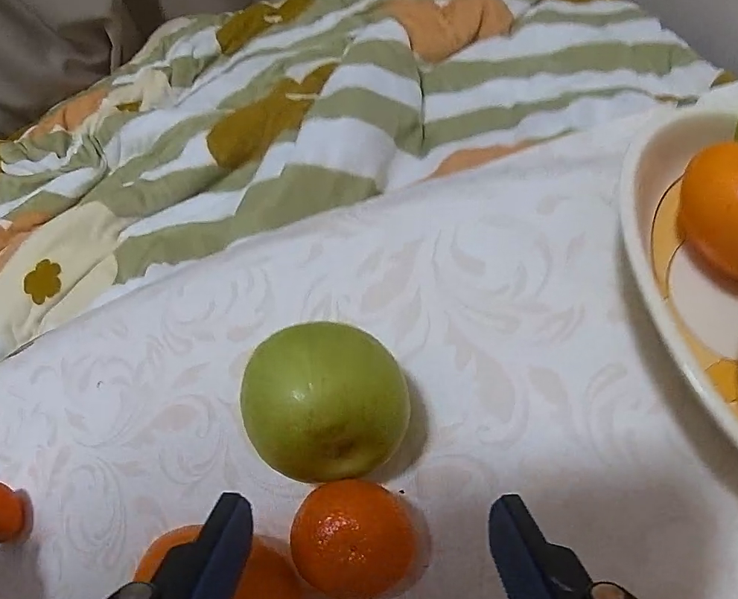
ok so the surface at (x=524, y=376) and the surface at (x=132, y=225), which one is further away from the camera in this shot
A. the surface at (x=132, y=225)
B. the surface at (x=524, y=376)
A.
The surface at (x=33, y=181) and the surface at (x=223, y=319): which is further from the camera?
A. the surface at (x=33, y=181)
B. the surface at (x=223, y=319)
A.
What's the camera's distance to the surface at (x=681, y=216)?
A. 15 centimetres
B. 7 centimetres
A.
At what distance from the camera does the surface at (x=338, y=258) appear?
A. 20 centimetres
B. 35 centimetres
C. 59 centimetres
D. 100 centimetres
A.
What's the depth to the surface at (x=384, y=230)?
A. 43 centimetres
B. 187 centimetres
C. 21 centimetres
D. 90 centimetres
C.
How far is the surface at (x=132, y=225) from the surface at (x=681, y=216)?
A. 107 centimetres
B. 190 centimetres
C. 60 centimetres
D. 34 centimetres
C.
